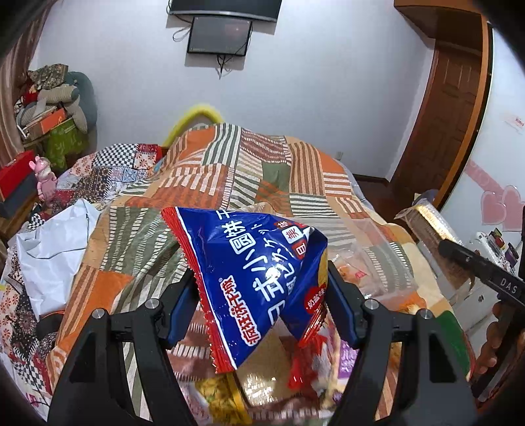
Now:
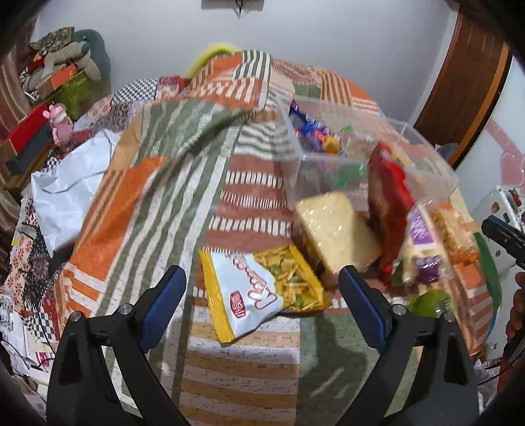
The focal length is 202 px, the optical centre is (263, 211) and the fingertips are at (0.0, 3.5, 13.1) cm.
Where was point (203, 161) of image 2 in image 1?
[160, 283]
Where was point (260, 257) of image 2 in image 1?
[200, 386]
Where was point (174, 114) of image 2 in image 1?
[135, 224]
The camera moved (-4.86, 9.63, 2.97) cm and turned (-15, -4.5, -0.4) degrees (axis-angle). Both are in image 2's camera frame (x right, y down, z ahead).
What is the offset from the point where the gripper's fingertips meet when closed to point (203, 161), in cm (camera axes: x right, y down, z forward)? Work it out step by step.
In image 1: (160, 283)
Lens distortion: too large to triangulate
Depth by eye ≈ 24.7 cm
Right of the camera ≈ -7.7 cm
Down from the camera ≈ -6.5 cm
Offset = (right, down, depth) - fingertips = (-7.7, -6.5, 24.7) - (0.0, 3.5, 13.1) = (-7.7, -10.0, 11.6) cm
Between the fingers? no
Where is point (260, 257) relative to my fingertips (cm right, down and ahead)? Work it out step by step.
In image 1: (200, 386)
Lens distortion: too large to triangulate
Depth by eye ≈ 15.0 cm
Right of the camera = (x - centre x) * depth / focal length = (260 - 263) * 15.0 / 202 = -0.2 cm
Down from the camera = (y - centre y) * depth / focal length = (257 - 211) * 15.0 / 202 = 3.4 cm
Offset = (right, down, depth) - fingertips = (-0.2, 3.4, 15.0) - (0.0, 3.5, 13.1) = (-0.2, -0.1, 1.9) cm
Between the fingers? no
